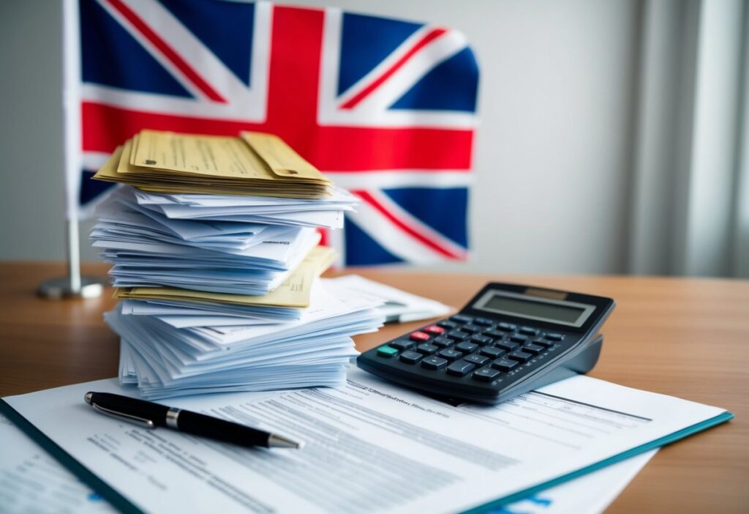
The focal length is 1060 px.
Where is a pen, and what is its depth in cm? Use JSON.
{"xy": [182, 421], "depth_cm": 61.0}
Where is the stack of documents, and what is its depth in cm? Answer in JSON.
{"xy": [225, 267], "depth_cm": 69.1}
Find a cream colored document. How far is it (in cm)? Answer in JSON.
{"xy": [215, 166], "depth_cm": 73.5}
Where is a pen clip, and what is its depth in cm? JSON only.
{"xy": [124, 416], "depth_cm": 63.0}
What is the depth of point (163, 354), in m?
0.674
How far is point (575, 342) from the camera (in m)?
0.718
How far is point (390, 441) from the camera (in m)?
0.607
